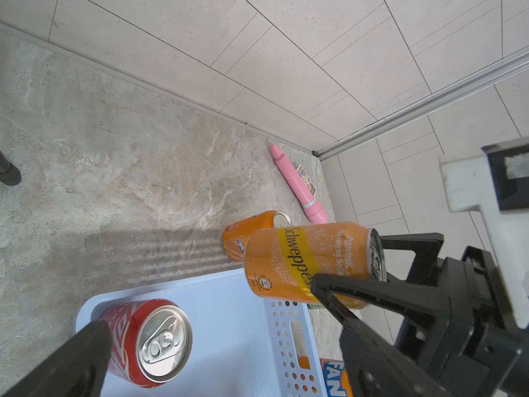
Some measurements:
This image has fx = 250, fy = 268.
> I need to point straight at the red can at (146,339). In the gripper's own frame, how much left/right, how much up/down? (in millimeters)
Left: 64 millimeters, down: 104 millimeters.
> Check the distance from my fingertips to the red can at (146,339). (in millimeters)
138 millimeters.
